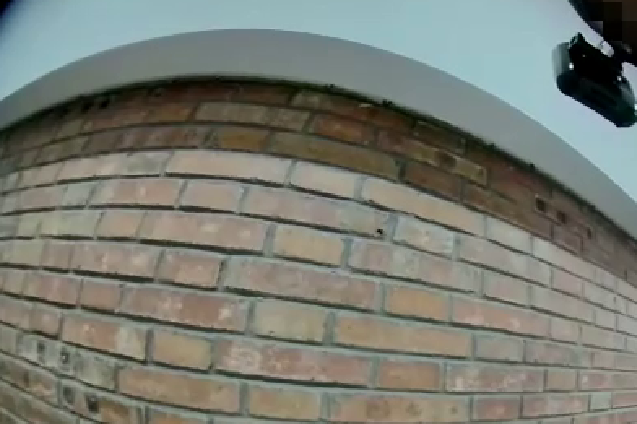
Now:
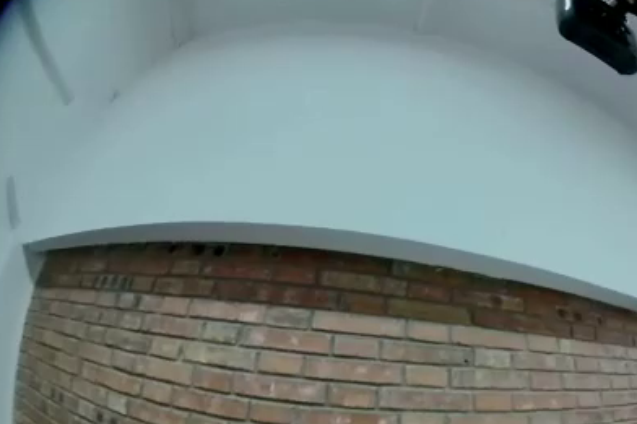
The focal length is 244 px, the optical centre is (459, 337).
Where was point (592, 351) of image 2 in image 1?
[576, 268]
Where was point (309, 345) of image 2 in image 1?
[155, 195]
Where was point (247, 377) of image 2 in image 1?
[86, 247]
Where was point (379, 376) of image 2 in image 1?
[233, 238]
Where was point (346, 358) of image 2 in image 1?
[194, 211]
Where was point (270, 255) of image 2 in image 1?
[154, 97]
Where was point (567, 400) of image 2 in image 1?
[536, 324]
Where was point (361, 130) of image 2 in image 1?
out of view
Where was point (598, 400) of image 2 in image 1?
[577, 334]
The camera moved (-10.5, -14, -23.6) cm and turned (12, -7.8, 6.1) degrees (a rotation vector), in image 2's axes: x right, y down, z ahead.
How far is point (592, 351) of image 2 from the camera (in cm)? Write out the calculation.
Match in image 1: (576, 268)
Lens distortion: too large to triangulate
Estimated depth ≈ 78.8 cm
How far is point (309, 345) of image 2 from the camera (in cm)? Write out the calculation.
Match in image 1: (155, 195)
Lens distortion: too large to triangulate
Estimated depth ≈ 52.7 cm
